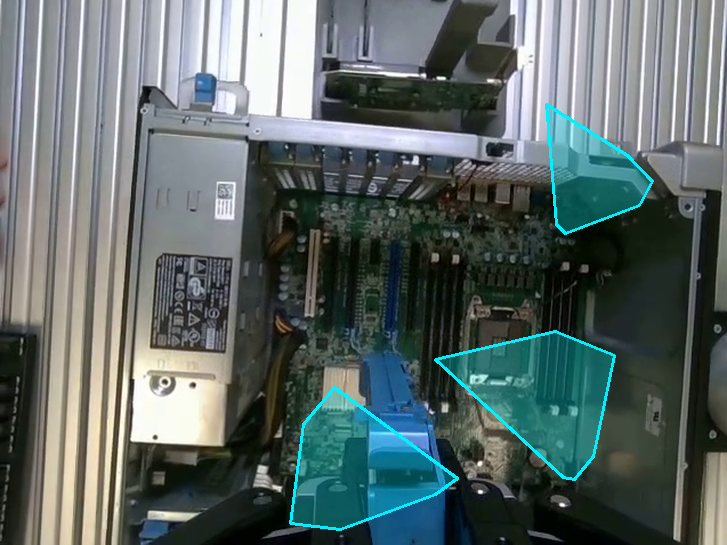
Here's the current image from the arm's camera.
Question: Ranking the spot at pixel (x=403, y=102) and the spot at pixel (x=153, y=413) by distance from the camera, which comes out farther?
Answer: the spot at pixel (x=403, y=102)

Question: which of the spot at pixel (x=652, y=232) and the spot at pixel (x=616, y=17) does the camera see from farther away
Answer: the spot at pixel (x=616, y=17)

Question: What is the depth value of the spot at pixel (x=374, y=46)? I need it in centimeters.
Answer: 47.0 cm

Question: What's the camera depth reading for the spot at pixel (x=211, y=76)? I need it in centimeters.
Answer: 30.6 cm

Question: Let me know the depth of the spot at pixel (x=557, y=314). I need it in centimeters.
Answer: 47.1 cm

